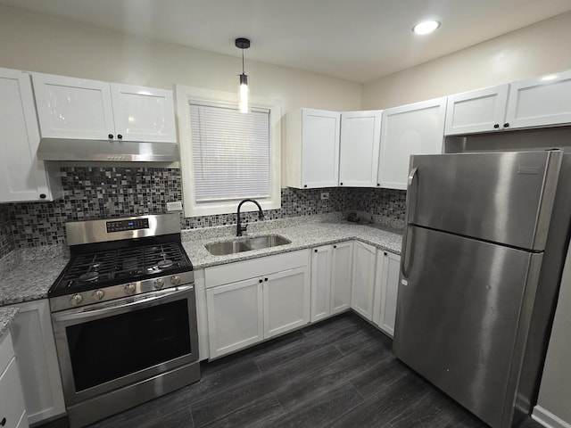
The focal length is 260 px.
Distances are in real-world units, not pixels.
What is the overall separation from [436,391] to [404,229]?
1.19 metres

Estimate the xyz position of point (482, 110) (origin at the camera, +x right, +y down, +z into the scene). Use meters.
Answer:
(1.43, -0.76, 1.88)

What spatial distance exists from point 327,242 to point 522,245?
4.51 feet

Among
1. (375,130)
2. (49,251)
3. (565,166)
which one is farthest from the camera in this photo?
(375,130)

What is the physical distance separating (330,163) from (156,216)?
1.76 m

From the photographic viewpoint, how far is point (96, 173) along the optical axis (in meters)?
2.01

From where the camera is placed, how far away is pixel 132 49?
2021 mm

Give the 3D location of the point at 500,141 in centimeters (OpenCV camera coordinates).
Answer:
(166, -56, 199)

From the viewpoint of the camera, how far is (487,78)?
2096 millimetres

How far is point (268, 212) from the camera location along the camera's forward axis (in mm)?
2826

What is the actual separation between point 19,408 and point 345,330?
2310 mm

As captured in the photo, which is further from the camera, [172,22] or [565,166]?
[172,22]

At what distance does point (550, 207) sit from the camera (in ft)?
4.25

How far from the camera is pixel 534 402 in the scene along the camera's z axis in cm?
166

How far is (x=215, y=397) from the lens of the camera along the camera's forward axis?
183 cm

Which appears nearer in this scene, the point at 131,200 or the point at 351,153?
the point at 131,200

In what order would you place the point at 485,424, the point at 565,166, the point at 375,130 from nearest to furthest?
the point at 565,166, the point at 485,424, the point at 375,130

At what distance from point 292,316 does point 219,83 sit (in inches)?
89.0

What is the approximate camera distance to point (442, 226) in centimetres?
170

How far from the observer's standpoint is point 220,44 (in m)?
2.14

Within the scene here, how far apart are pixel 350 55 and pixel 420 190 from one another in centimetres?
144

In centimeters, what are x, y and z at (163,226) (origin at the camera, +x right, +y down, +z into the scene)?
(-103, 10, 219)

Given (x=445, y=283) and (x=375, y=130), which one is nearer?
(x=445, y=283)
